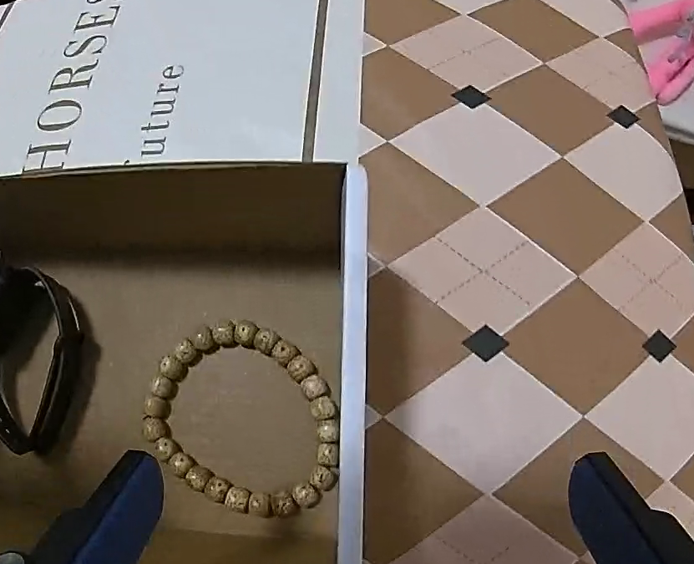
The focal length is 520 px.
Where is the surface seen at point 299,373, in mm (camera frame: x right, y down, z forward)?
(-18, 34, 189)

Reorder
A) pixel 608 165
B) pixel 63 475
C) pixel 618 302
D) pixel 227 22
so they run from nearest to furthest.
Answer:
pixel 63 475
pixel 618 302
pixel 608 165
pixel 227 22

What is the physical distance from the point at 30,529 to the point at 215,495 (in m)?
0.072

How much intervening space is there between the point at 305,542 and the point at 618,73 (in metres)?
0.278

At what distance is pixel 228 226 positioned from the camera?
0.598ft

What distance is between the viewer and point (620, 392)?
0.192m

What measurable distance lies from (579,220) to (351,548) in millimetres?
173

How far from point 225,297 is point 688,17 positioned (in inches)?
26.91

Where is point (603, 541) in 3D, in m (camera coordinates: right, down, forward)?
(0.051, 0.051, 0.084)

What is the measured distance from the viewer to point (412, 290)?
206 mm

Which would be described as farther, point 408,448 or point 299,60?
point 299,60

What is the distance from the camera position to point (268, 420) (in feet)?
0.621

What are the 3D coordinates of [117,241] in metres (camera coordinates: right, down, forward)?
(-0.093, -0.017, 0.195)

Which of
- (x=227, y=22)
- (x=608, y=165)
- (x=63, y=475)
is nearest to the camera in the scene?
(x=63, y=475)

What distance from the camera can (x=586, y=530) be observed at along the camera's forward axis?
9.2 cm

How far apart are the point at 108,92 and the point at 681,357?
1.014ft

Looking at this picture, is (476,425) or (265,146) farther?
(265,146)

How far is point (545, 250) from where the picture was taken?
0.211m

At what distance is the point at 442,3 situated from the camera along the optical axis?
25.4cm

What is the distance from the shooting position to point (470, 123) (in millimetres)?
229

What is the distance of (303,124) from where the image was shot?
9.02 inches

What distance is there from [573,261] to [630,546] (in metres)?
0.154
